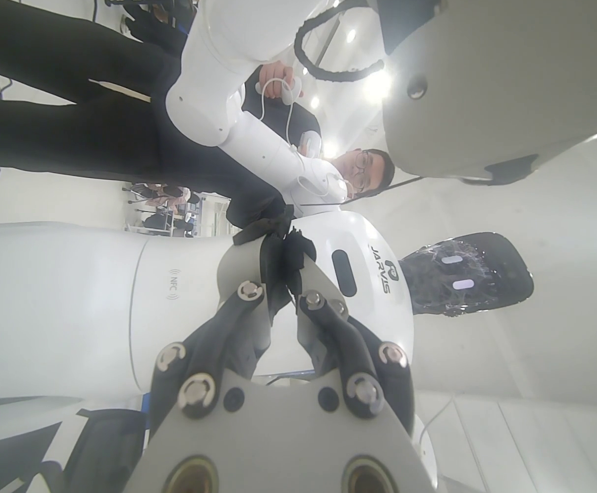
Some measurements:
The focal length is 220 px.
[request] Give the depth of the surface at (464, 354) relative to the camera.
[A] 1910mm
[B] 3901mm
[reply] B
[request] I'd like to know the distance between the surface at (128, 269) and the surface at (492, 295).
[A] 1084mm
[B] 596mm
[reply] B
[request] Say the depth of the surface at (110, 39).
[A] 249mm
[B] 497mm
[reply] B
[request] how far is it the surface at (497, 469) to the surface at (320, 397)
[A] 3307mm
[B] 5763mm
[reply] B
